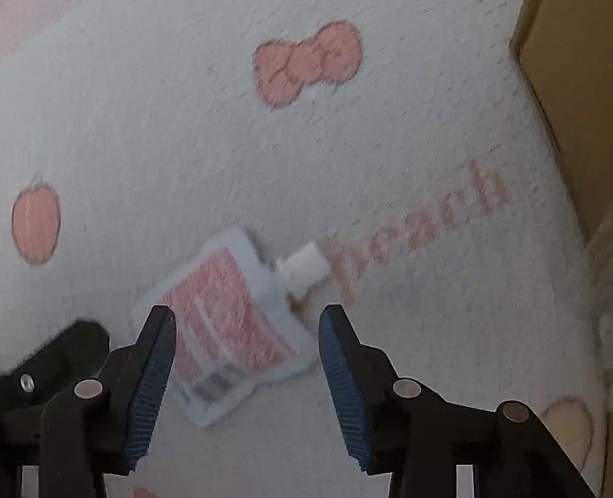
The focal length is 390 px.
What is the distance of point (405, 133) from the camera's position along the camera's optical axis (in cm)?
18.6

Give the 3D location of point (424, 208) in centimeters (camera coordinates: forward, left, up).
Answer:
(18.4, -5.9, 1.9)

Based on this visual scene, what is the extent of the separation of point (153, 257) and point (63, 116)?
4.45 inches

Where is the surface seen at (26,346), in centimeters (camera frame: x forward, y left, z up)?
(19.6, 17.8, -6.9)

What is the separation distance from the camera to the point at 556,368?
173mm

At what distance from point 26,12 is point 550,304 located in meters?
0.409

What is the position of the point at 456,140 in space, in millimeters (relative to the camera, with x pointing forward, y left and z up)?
(184, -80, 54)

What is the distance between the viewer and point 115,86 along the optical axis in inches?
7.65

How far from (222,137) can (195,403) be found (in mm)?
142

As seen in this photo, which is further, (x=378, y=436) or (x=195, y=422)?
(x=195, y=422)

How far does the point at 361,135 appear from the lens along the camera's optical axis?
0.187m

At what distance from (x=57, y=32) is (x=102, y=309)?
7.83 inches

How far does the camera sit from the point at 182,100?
193 millimetres

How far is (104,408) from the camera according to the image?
71mm

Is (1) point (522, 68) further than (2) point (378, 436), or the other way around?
(1) point (522, 68)

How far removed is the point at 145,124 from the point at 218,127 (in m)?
0.044

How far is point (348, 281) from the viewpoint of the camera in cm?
18.4

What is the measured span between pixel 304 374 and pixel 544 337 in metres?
0.131

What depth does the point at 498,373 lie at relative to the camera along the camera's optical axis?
0.579ft

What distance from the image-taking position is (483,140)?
0.183 m
